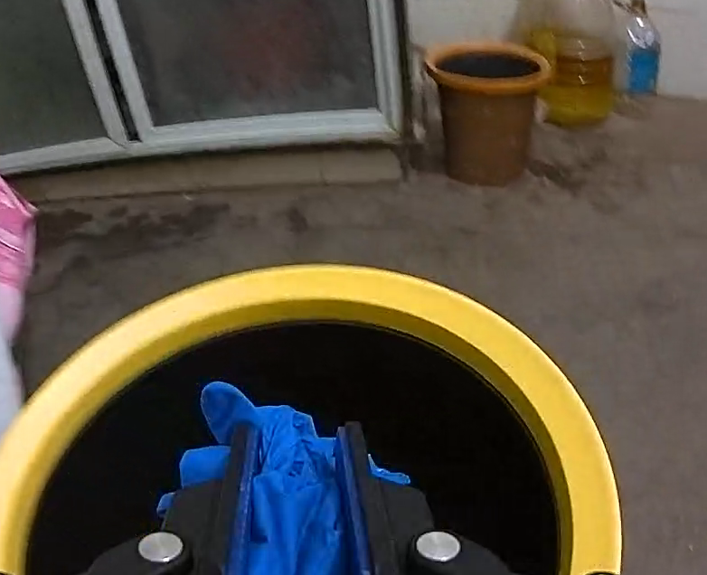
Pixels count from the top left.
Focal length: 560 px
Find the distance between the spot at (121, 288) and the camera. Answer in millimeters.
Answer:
1080
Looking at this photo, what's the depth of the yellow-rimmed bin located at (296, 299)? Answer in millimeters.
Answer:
282
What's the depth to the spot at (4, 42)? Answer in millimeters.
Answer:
1045
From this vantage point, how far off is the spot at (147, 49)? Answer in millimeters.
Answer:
1083
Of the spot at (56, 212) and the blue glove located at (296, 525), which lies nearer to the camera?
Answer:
blue glove located at (296, 525)
